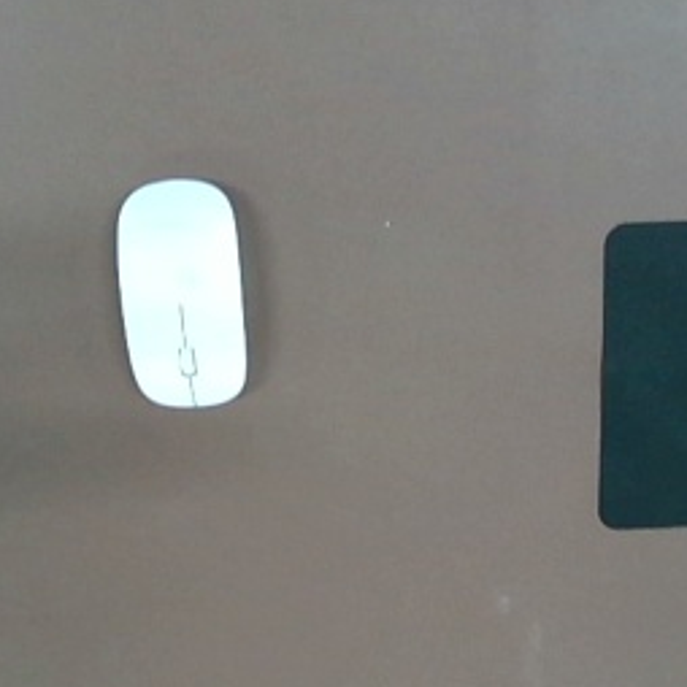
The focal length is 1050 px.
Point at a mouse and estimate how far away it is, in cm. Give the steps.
Pixel: (185, 298)
Edge pixels: (172, 179), (189, 405)
Apparent size = sqrt((189 - 172)**2 + (405 - 179)**2) = 227 px
Physical size ~ 11.3 cm
Distance = focal length * physical size / apparent size = 1050 * 11.3 / 227 = 52.3 cm
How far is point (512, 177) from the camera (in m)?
0.51
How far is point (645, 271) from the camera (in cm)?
51.7
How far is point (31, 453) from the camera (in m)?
0.54
